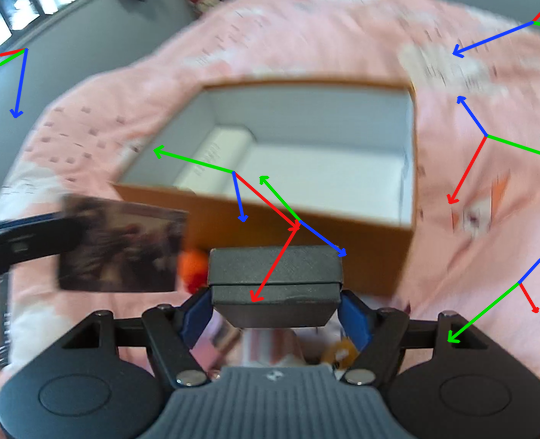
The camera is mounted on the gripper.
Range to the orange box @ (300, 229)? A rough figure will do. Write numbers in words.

twenty-one centimetres

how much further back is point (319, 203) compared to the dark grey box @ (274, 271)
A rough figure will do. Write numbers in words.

twenty-two centimetres

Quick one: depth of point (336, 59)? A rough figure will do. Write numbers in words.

forty-two centimetres

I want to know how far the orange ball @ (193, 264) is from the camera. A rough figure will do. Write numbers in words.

thirty centimetres

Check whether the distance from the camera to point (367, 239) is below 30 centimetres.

yes

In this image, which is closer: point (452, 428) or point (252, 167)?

point (452, 428)

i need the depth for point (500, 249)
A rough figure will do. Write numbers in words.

twenty centimetres

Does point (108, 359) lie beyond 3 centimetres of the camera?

yes

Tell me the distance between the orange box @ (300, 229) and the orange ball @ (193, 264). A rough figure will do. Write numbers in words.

fourteen centimetres

